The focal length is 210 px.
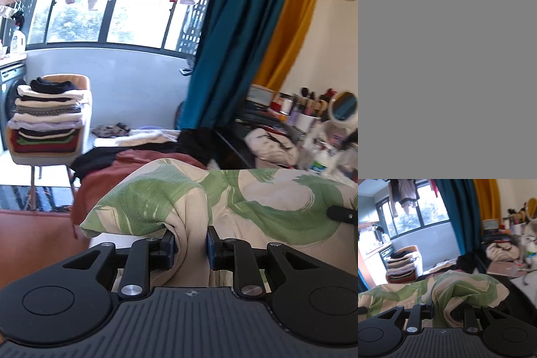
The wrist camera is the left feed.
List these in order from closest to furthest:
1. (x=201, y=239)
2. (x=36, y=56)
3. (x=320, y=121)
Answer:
(x=201, y=239)
(x=320, y=121)
(x=36, y=56)

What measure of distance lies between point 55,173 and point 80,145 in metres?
0.648

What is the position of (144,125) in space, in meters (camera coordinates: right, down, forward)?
(-0.443, -0.682, 2.546)

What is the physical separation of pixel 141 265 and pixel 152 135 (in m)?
1.004

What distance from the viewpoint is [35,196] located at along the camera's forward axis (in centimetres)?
125.6

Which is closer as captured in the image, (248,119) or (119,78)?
(248,119)

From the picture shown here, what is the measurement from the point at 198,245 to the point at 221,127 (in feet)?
3.498

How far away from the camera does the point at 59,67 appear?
6.073ft

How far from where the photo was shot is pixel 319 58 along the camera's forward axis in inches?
36.09

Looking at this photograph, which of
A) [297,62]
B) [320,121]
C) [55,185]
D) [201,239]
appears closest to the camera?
[201,239]

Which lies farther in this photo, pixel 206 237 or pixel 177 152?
pixel 177 152

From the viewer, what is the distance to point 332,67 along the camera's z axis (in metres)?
0.851

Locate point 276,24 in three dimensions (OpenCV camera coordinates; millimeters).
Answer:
(455, -756, 716)

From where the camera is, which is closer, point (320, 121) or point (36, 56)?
point (320, 121)

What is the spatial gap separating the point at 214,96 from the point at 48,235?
1263 mm

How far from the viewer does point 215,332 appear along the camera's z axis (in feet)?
0.139

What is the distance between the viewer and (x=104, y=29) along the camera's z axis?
6.209 feet

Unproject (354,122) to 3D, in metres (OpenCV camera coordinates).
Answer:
(0.875, -0.293, 0.734)

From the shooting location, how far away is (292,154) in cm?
86.3

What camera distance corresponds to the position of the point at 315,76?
970mm

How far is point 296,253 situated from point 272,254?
13mm

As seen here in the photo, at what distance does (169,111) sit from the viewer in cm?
251.9

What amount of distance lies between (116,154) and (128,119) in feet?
5.632
